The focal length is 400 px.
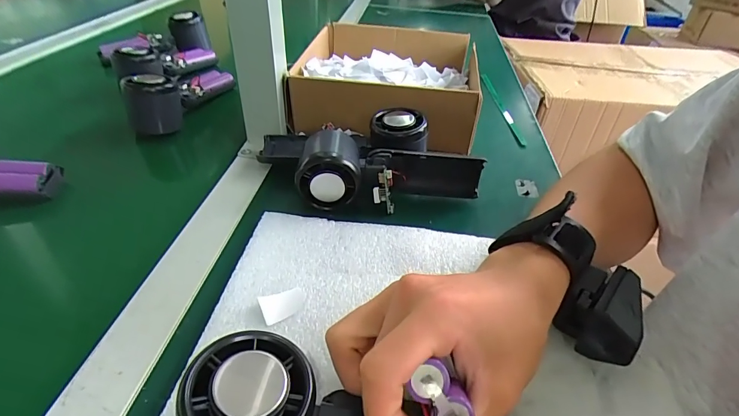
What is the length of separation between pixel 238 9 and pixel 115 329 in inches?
10.70

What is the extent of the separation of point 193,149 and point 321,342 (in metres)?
0.339

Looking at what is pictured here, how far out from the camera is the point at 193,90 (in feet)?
1.600

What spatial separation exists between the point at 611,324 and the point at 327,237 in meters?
0.197

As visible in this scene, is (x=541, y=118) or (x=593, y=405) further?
(x=541, y=118)

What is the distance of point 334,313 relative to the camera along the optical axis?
262mm

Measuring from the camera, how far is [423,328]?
0.166 metres

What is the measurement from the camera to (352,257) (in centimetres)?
30.1

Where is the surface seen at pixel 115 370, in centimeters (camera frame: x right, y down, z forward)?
(-15.0, 9.6, 23.7)

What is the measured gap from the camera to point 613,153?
345 mm

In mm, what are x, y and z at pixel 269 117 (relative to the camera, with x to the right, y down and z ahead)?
(-104, -94, 420)

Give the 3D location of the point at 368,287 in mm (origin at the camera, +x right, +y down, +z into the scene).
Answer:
(-1, 56, 281)

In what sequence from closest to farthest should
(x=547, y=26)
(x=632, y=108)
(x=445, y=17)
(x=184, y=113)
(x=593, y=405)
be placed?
(x=593, y=405) < (x=184, y=113) < (x=632, y=108) < (x=445, y=17) < (x=547, y=26)

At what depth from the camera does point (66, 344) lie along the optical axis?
660 mm

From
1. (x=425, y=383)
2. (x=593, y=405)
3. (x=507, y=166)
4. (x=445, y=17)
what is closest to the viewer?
(x=425, y=383)

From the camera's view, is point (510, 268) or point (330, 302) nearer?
point (510, 268)

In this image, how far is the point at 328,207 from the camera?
350 millimetres

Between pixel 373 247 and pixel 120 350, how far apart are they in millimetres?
178

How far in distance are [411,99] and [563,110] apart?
0.512m

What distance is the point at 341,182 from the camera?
1.091ft

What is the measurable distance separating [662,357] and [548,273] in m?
0.119

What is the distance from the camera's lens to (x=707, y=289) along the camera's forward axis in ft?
0.804

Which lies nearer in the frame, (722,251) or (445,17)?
(722,251)
